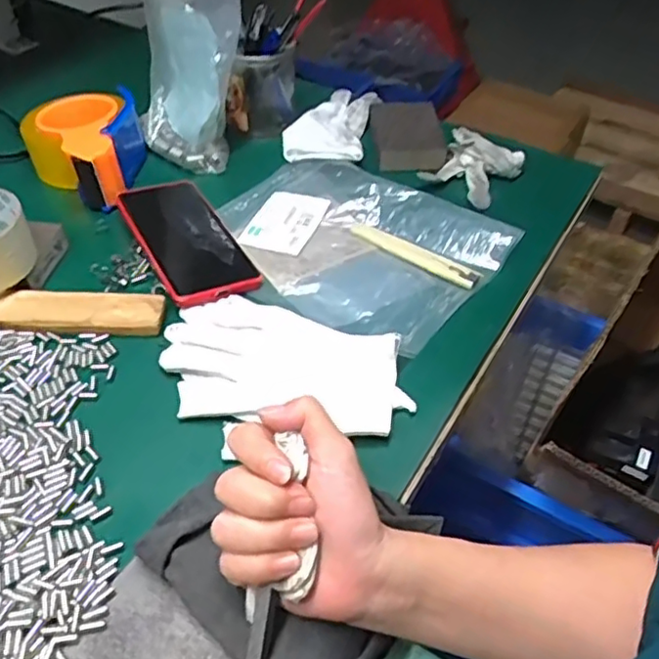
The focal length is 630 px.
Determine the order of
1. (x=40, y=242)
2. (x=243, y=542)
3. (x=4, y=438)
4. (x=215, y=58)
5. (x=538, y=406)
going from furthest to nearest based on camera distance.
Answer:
(x=538, y=406)
(x=215, y=58)
(x=40, y=242)
(x=4, y=438)
(x=243, y=542)

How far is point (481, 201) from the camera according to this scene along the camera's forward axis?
0.582m

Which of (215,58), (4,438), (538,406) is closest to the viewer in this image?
(4,438)

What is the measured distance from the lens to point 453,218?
21.45 inches

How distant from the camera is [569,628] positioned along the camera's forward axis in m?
0.338

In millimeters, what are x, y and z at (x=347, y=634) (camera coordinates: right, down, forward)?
(9, 159, 332)

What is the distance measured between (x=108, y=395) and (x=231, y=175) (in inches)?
10.43

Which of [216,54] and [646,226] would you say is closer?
[216,54]

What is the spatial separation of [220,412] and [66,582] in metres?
0.134

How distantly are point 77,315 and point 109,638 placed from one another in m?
0.232

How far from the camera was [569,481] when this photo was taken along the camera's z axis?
623mm

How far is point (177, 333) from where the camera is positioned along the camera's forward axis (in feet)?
1.554

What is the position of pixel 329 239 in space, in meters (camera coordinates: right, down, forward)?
(0.000, -0.079, 0.556)

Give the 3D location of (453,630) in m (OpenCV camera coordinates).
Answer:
(0.066, 0.159, 0.336)

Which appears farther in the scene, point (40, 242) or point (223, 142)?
point (223, 142)

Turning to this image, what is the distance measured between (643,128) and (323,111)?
142.3 centimetres

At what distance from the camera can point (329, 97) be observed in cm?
66.3

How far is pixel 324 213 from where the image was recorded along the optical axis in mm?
566

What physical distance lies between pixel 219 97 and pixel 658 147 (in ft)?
5.083

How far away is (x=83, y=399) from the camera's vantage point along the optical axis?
43.3 cm

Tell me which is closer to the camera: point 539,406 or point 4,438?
point 4,438

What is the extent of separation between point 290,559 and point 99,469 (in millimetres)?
158

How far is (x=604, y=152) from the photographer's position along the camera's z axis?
1680 mm
